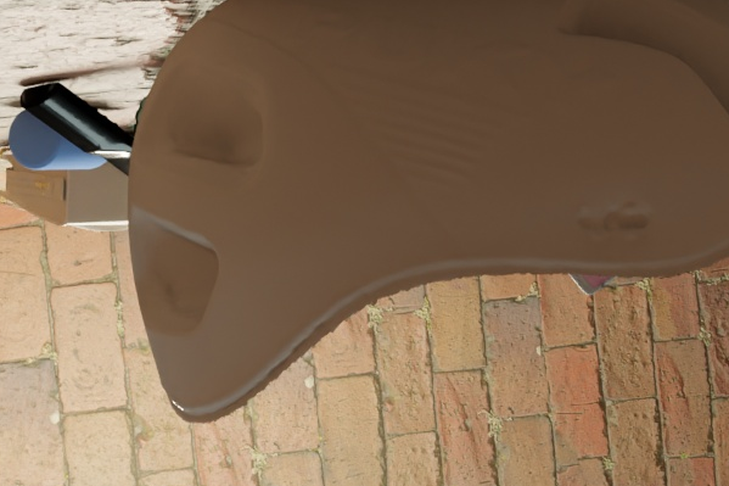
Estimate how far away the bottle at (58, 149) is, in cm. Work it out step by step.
Endpoints: (15, 117), (98, 167)
Real size ~ 7.9 cm
Apparent size = sqrt((98 - 15)**2 + (167 - 117)**2) = 97 px
Focal length ~ 1120 px
Distance = focal length * real size / apparent size = 1120 * 7.9 / 97 = 91.2 cm
